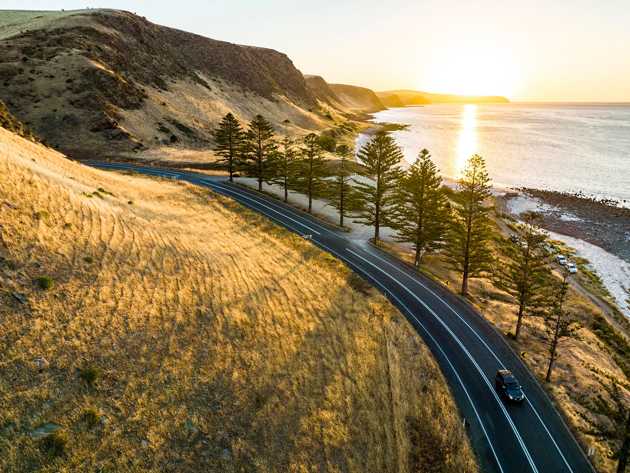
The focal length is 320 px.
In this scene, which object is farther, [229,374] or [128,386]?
[229,374]

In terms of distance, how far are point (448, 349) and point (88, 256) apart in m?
27.3

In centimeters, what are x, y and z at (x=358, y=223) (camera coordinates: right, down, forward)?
(627, -192, 4654)

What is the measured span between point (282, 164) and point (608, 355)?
165 feet

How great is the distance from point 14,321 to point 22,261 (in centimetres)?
418

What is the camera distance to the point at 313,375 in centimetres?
2022

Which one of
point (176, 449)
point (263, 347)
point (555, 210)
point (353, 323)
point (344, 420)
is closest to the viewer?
point (176, 449)

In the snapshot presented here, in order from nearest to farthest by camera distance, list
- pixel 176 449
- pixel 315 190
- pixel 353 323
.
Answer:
pixel 176 449
pixel 353 323
pixel 315 190

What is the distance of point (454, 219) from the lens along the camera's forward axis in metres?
39.0

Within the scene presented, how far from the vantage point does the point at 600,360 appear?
30731 millimetres

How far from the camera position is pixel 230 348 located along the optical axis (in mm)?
19796

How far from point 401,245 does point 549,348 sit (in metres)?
24.6

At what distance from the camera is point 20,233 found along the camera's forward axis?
741 inches

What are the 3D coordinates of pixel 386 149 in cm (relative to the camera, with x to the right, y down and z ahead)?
(967, -1185, 4425)

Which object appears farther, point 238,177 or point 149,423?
point 238,177

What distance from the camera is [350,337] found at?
80.1 ft

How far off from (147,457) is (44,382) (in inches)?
211

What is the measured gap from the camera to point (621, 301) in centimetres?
4143

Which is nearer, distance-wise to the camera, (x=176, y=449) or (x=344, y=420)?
(x=176, y=449)

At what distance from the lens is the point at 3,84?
7374 centimetres

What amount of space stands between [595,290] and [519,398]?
102 ft

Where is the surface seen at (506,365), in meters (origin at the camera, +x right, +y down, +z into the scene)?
(15.13, 10.21, 25.70)

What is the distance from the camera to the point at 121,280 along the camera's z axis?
20.7 metres
